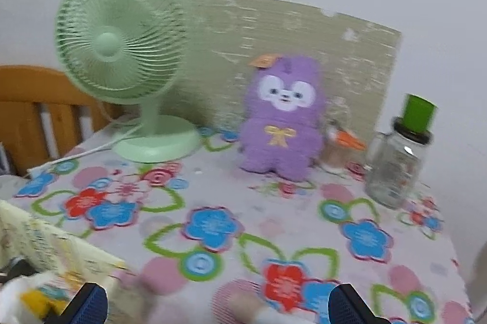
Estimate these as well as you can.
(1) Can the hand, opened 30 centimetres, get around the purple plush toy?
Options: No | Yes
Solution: Yes
